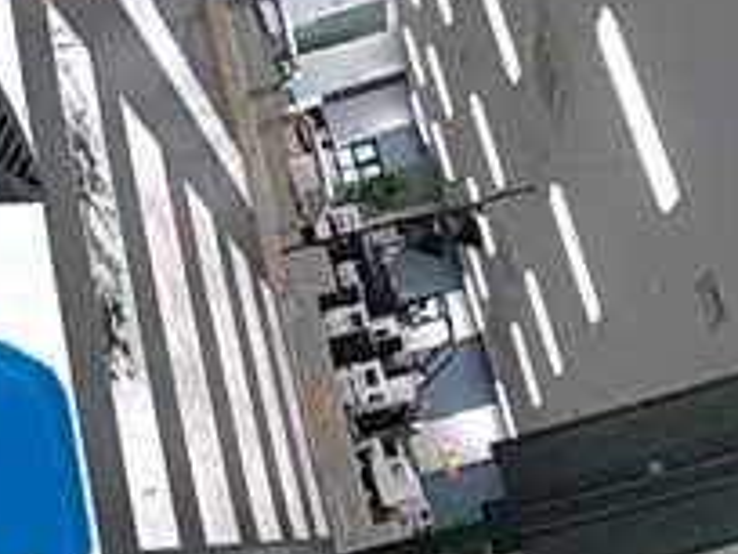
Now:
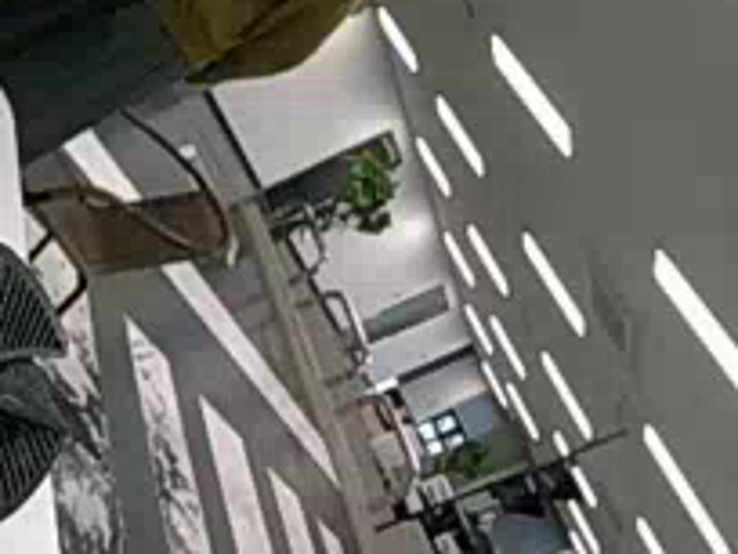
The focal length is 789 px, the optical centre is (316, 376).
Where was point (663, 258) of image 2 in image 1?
[609, 19]
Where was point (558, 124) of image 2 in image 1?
out of view
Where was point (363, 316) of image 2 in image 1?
[296, 23]
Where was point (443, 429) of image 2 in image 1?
[361, 157]
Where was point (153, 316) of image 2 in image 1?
[76, 1]
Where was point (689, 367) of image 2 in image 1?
[606, 133]
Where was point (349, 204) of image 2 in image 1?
out of view
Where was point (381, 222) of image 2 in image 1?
out of view
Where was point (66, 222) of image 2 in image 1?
out of view
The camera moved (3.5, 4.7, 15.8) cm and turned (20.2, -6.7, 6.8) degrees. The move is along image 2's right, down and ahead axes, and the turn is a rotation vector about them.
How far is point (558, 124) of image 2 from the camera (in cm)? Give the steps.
Match in image 1: out of view, so can't triangulate
Depth ≈ 524.9 cm
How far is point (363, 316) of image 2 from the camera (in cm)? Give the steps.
Match in image 1: (296, 23)
Lens distortion: small
Without the rotation = (296, 23) rotated by (-20.2, 6.7, -6.8) degrees = (364, 321)
Parallax in y = 321 − 316 = 5 px, too small to triangulate
Depth ≈ 850.7 cm
